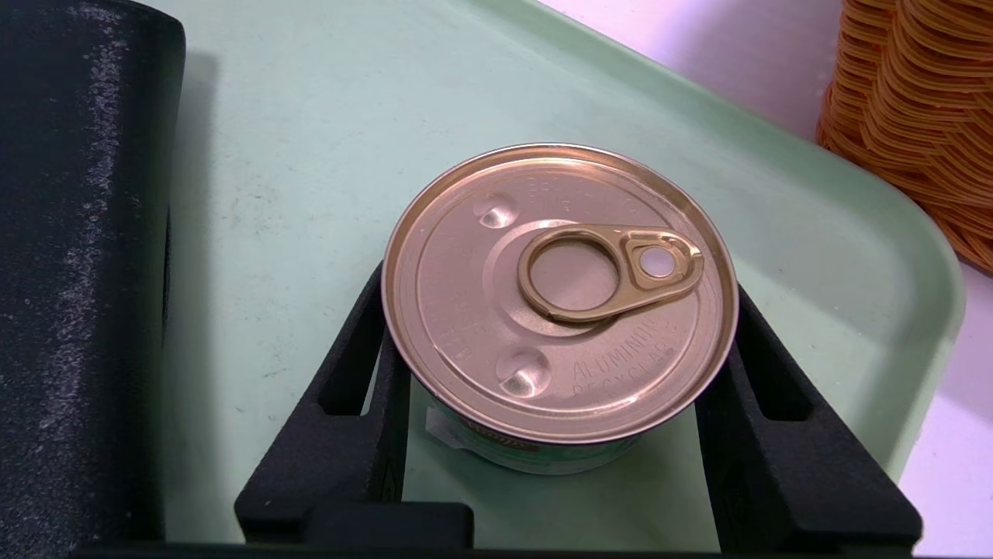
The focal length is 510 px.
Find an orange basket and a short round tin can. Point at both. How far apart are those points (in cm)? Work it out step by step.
Orange basket: at (904, 123), depth ≈ 12.3 cm
Short round tin can: at (560, 286), depth ≈ 9.5 cm
Gap across the image ≈ 9.7 cm
Depth gap = 12.3 − 9.5 = 2.8 cm
Distance = √(gap across the image² + depth gap²) = √(9.7² + 2.8²) = 10.1 cm
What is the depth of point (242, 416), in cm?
11.6
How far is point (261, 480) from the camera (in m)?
0.07
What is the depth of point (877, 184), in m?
0.14
